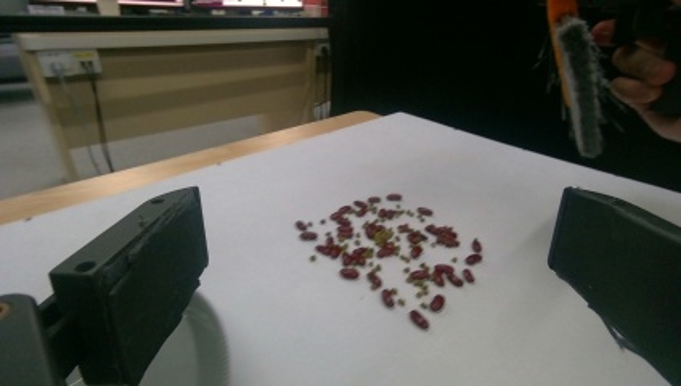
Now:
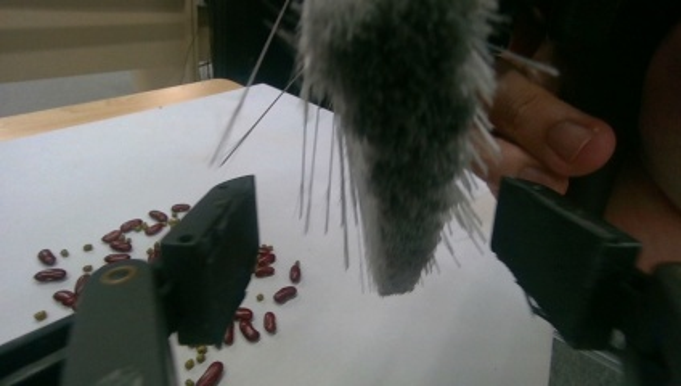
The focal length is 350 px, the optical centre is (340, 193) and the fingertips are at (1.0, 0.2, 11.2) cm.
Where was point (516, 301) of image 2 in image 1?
out of view
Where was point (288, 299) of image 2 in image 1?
[476, 263]
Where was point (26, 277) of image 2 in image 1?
[293, 237]
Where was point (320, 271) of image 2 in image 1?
[495, 245]
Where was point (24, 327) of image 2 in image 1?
[305, 264]
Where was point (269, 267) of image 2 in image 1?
[454, 241]
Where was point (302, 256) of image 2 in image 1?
[478, 235]
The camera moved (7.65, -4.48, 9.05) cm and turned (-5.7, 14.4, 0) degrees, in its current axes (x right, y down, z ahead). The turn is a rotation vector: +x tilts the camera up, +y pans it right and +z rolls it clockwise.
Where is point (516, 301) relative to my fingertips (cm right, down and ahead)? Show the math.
Match in image 1: out of view, so can't triangulate
Estimated depth ≈ 28.2 cm
Right of the camera ≈ 14.3 cm
Down from the camera ≈ 8.8 cm
From the fingertips = (right, down, depth) − fingertips = (14.3, 8.8, 28.2) − (1.0, 0.2, 11.2) = (13.3, 8.6, 17.0) cm
Between the fingers? no
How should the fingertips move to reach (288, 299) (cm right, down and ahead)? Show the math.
Match in image 1: (476, 263)
Lens distortion: small
Corrected for the turn = (476, 263) rotated by (5.7, -14.4, 0) degrees = (381, 224)
Shift in x = 381 − 288 = 93 px
Pixels from centre = 381 − 340 = 41 px
Depth = (focal length × move right − pixels from centre × move ahead) ÷ shift = (350 × 7.65 − 41 × 9.05) ÷ 93 = (2677.5 − 371.05) ÷ 93 = 2306.45 ÷ 93 = 24.8 cm
Right of the camera = (x − centre x) × depth ÷ focal length = (288 − 340) × 24.8 ÷ 350 = -3.7 cm
Down from the camera = (y − centre y) × depth ÷ focal length = (299 − 193) × 24.8 ÷ 350 = 7.5 cm
From the fingertips = (right, down, depth) − fingertips = (-3.7, 7.5, 24.8) − (1.0, 0.2, 11.2) = (-4.7, 7.3, 13.6) cm
Between the fingers? no
